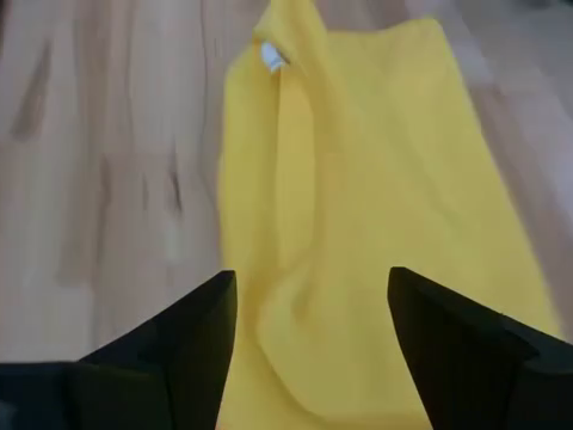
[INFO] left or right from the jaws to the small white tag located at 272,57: left
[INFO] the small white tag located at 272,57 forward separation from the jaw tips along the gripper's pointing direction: 226 mm
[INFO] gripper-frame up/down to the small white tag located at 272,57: up 71 mm
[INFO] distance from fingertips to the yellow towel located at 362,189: 168 mm
